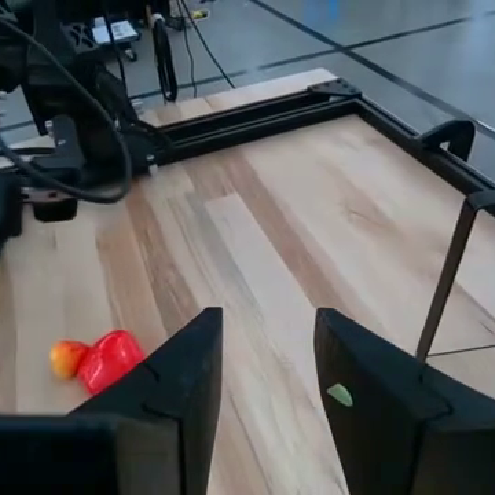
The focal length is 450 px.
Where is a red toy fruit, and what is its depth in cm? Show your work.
Location: (114, 355)
Endpoints: (81, 381), (134, 340)
Apparent size = sqrt((134 - 81)^2 + (381 - 340)^2) = 67 px
True size ≈ 5.1 cm
Distance from the camera = focal length * true size / apparent size = 450 * 5.1 / 67 = 34.3 cm
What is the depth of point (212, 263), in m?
0.459
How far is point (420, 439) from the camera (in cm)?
5.8
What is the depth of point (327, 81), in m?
0.712
